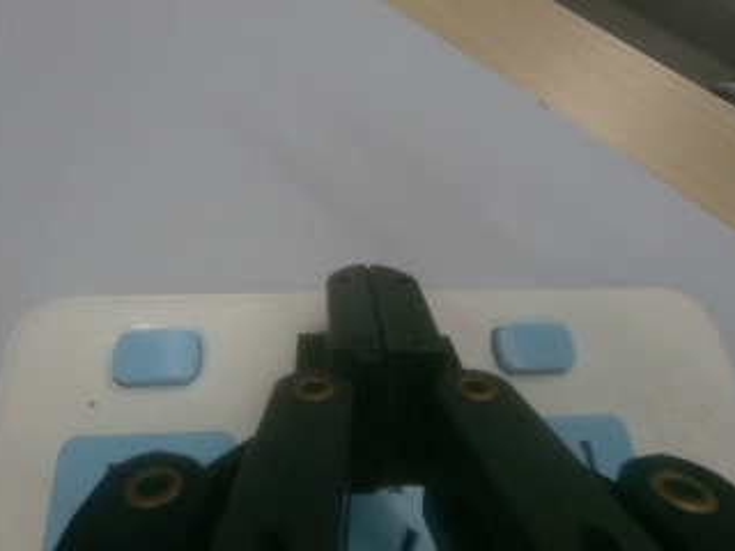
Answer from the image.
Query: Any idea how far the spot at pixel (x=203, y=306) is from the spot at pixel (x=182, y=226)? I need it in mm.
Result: That's roughly 52 mm.
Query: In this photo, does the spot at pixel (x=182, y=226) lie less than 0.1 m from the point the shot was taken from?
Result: No.
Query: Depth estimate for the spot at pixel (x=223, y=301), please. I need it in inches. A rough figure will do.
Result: The camera is 4 in from the spot at pixel (x=223, y=301).
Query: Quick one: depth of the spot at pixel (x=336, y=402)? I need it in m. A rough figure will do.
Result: 0.07 m from the camera.
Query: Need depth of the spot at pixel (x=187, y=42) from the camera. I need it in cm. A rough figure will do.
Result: Its depth is about 19 cm.
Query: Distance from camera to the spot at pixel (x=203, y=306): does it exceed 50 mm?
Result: Yes.
